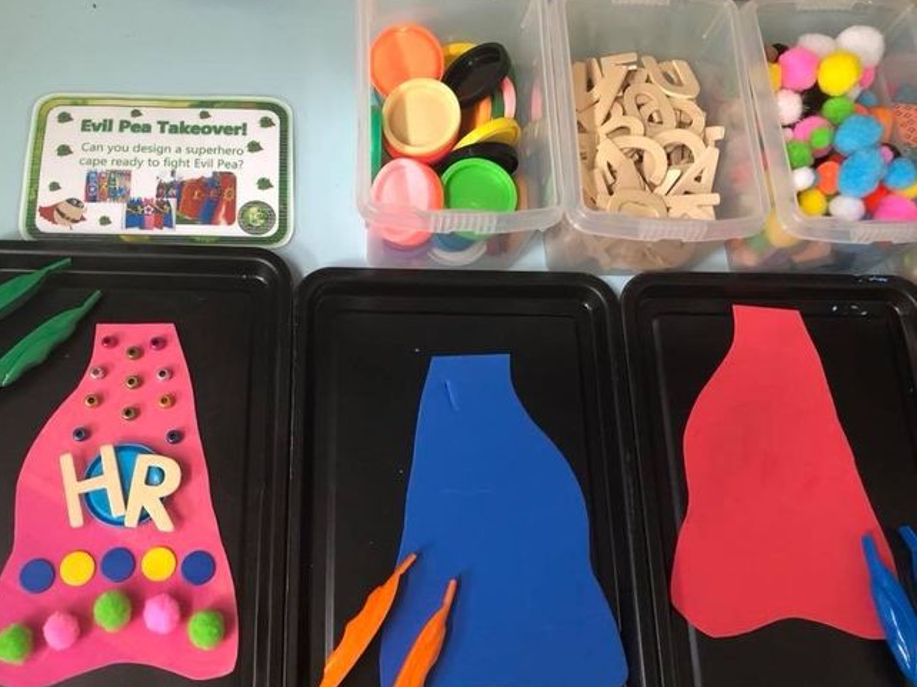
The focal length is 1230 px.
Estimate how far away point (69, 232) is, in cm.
83.0
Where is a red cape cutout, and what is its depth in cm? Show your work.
Location: (772, 492)
Endpoints: (760, 309), (777, 620)
Size in pixels = √((777 - 760)² + (620 - 309)²) = 311 px
Physical size ≈ 20.1 cm
Depth = focal length × physical size / size in pixels = 1230 × 20.1 / 311 = 79.5 cm
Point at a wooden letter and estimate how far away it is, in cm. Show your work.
Location: (92, 484)
Endpoints: (67, 506), (117, 463)
Size in pixels = √((117 - 67)² + (506 - 463)²) = 66 px
Physical size ≈ 4.0 cm
Depth = focal length × physical size / size in pixels = 1230 × 4.0 / 66 = 74.5 cm
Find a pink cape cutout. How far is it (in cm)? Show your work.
Location: (102, 537)
Endpoints: (84, 672), (147, 326)
Size in pixels = √((147 - 84)² + (672 - 326)²) = 352 px
Physical size ≈ 21.5 cm
Depth = focal length × physical size / size in pixels = 1230 × 21.5 / 352 = 75.1 cm
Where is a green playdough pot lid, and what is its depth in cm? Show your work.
Location: (479, 186)
Endpoints: (442, 179), (514, 193)
Size in pixels = √((514 - 442)² + (193 - 179)²) = 73 px
Physical size ≈ 4.9 cm
Depth = focal length × physical size / size in pixels = 1230 × 4.9 / 73 = 82.6 cm
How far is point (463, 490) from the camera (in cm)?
77.8
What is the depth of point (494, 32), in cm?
87.3
